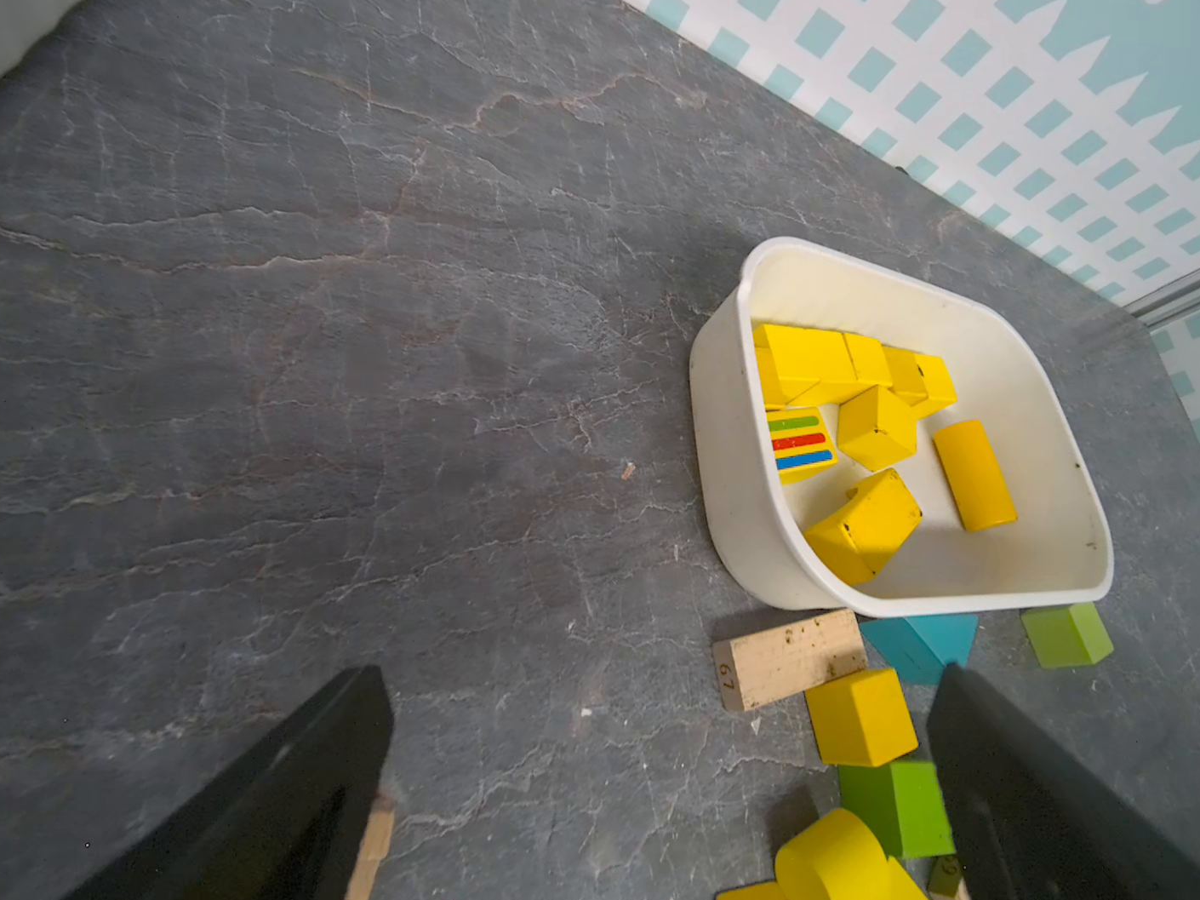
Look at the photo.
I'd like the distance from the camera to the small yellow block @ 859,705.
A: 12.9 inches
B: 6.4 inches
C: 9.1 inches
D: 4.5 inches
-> C
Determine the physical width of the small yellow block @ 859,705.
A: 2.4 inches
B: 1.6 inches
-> B
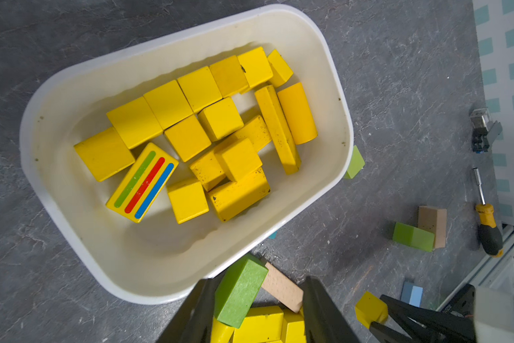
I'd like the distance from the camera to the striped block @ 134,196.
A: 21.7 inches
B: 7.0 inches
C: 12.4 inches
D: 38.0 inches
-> B
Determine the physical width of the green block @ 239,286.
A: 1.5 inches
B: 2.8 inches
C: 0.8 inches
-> A
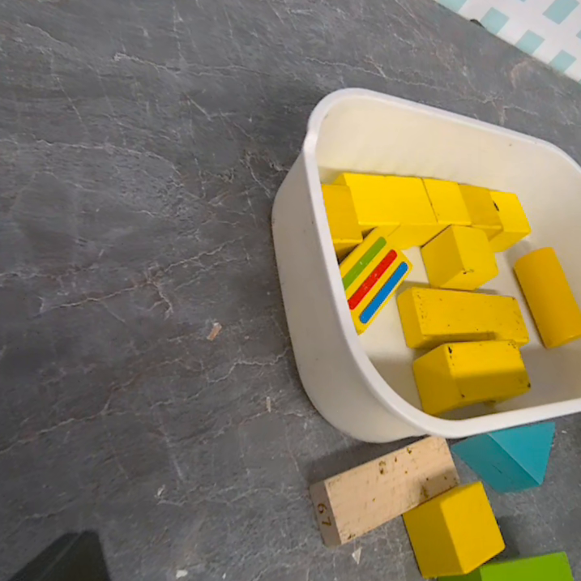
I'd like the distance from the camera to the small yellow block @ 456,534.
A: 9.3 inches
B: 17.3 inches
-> A
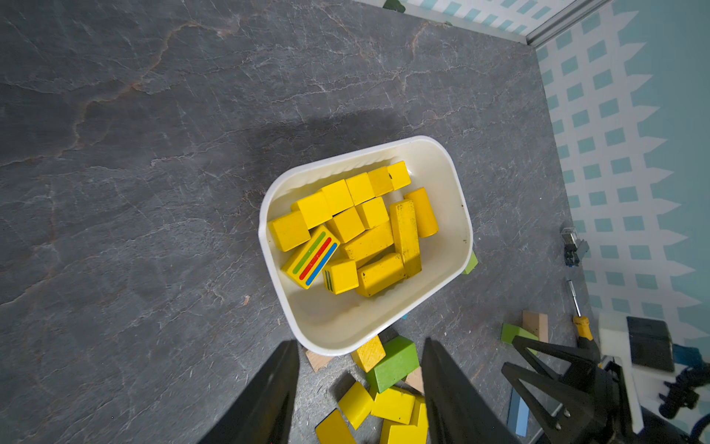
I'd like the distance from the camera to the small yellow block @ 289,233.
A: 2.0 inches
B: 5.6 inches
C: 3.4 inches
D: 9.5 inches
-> D
